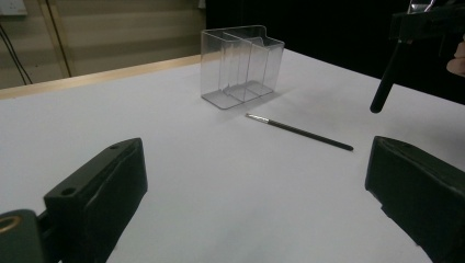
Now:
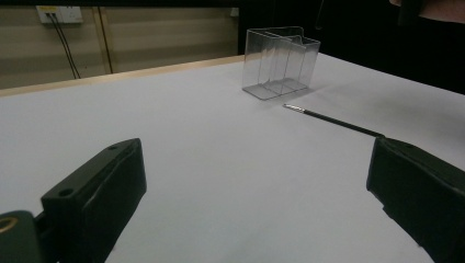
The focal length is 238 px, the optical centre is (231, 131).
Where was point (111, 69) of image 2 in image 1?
[67, 67]
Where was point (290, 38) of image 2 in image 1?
[249, 41]
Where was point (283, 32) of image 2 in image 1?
[245, 31]
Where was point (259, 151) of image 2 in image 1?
[215, 177]
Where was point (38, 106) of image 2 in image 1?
out of view
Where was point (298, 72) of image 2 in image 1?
[262, 76]
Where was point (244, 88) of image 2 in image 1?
[203, 95]
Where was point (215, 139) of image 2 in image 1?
[164, 165]
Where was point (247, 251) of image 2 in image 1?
out of view
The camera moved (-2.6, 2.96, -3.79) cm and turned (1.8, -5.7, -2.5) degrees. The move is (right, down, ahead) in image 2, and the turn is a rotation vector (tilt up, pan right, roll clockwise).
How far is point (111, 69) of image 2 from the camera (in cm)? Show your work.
Match in image 1: (67, 67)
Lens distortion: small
Without the rotation = (67, 67) rotated by (-1.8, 5.7, 2.5) degrees = (103, 72)
Parallax in x = 103 - 111 = -8 px, too small to triangulate
Depth by eye: about 142.7 cm
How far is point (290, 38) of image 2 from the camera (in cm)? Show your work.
Match in image 1: (249, 41)
Lens distortion: small
Without the rotation = (249, 41) rotated by (-1.8, 5.7, 2.5) degrees = (277, 50)
Parallax in x = 277 - 290 = -13 px
Pixels from centre = 277 - 231 = 46 px
Depth = (focal length * move right - pixels from centre * move ahead) / parallax = (238 * (-2.6) - 46 * (-3.79)) / (-13) = (-618.8 - (-174.34)) / (-13) = -444.46 / (-13) = 34.2 cm
